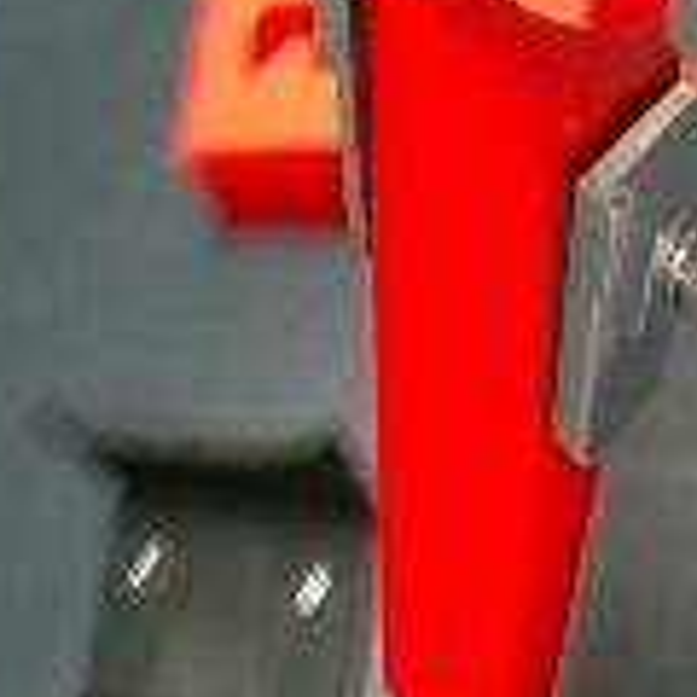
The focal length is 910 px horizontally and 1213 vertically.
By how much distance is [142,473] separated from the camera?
38.0 cm

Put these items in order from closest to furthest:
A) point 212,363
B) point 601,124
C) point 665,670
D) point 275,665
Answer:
point 601,124 → point 665,670 → point 275,665 → point 212,363

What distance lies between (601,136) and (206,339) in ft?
1.095

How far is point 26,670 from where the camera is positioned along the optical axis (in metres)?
0.402

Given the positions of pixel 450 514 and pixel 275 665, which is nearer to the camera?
pixel 450 514

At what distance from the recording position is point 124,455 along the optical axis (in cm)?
36.5

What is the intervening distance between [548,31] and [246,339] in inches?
12.37

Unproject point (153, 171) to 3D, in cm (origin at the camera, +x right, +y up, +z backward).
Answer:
(-9.5, 6.4, -47.1)

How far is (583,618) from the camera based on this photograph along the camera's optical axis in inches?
13.50

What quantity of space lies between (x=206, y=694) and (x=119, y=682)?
1.54 inches

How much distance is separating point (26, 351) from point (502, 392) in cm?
36.1

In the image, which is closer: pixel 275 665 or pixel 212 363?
pixel 275 665

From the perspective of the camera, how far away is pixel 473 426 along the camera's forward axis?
0.498ft

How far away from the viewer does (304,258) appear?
431mm

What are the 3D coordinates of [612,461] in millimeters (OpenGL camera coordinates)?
(108, -35, -360)

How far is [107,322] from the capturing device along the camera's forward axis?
44.9cm

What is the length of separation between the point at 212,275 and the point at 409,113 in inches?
12.47

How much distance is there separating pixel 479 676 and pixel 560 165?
0.105 m

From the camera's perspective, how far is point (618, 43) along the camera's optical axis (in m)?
0.118

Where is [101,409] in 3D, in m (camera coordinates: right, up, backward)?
(-0.113, -0.022, -0.434)

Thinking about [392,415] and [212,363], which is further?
[212,363]

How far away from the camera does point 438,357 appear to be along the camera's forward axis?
5.94 inches

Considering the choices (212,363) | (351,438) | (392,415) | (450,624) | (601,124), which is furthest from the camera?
(212,363)
